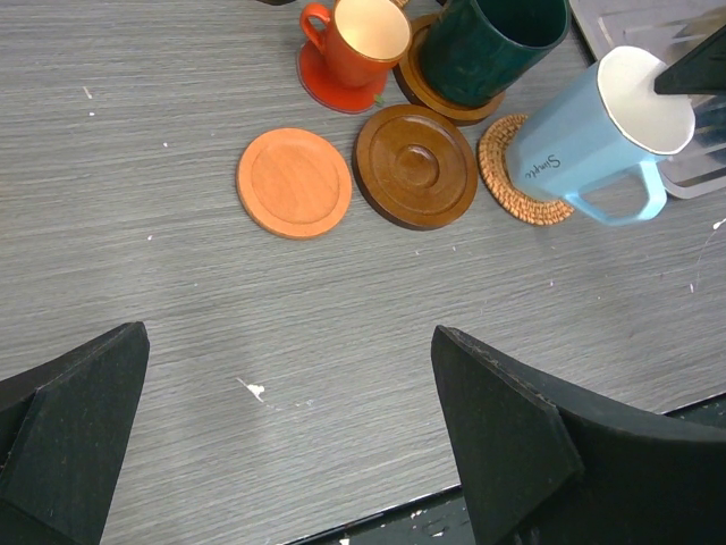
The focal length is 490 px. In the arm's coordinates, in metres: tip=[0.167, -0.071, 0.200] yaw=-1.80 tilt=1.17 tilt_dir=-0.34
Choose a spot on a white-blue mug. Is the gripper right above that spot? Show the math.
White-blue mug: at (609, 127)
Going straight down, the gripper lands at: (220, 378)
Gap right in the picture: about 0.238 m
Gap up in the picture: about 0.158 m
Picture right, in the arm's axes = (cos(yaw), sin(yaw)) = (cos(-1.80), sin(-1.80)) = (-0.227, -0.974)
Picture up, in the arm's axes = (-sin(yaw), cos(yaw)) = (0.974, -0.227)
Move = gap right * picture right + gap up * picture up = 0.238 * (-0.227, -0.974) + 0.158 * (0.974, -0.227) = (0.100, -0.268) m
Goal = tip + move = (0.167, -0.071) + (0.100, -0.268) = (0.267, -0.339) m
Distance to move = sqrt(0.100^2 + (-0.268)^2) = 0.286 m
Lined up (within 0.02 m)? 0.286 >= 0.02, so no
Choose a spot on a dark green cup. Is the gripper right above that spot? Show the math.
Dark green cup: at (492, 36)
Going straight down, the gripper lands at: (220, 378)
Gap right in the picture: about 0.176 m
Gap up in the picture: about 0.237 m
Picture right, in the arm's axes = (cos(yaw), sin(yaw)) = (cos(-1.80), sin(-1.80)) = (-0.227, -0.974)
Picture up, in the arm's axes = (-sin(yaw), cos(yaw)) = (0.974, -0.227)
Move = gap right * picture right + gap up * picture up = 0.176 * (-0.227, -0.974) + 0.237 * (0.974, -0.227) = (0.191, -0.225) m
Goal = tip + move = (0.167, -0.071) + (0.191, -0.225) = (0.358, -0.296) m
Distance to move = sqrt(0.191^2 + (-0.225)^2) = 0.295 m
Lined up (within 0.02 m)? 0.295 >= 0.02, so no
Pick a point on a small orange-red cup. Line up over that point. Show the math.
Small orange-red cup: at (362, 42)
Going straight down, the gripper lands at: (220, 378)
Gap right in the picture: about 0.086 m
Gap up in the picture: about 0.237 m
Picture right, in the arm's axes = (cos(yaw), sin(yaw)) = (cos(-1.80), sin(-1.80)) = (-0.227, -0.974)
Picture up, in the arm's axes = (-sin(yaw), cos(yaw)) = (0.974, -0.227)
Move = gap right * picture right + gap up * picture up = 0.086 * (-0.227, -0.974) + 0.237 * (0.974, -0.227) = (0.211, -0.138) m
Goal = tip + move = (0.167, -0.071) + (0.211, -0.138) = (0.378, -0.209) m
Distance to move = sqrt(0.211^2 + (-0.138)^2) = 0.252 m
Lined up to begin with (within 0.02 m)? 0.252 >= 0.02, so no
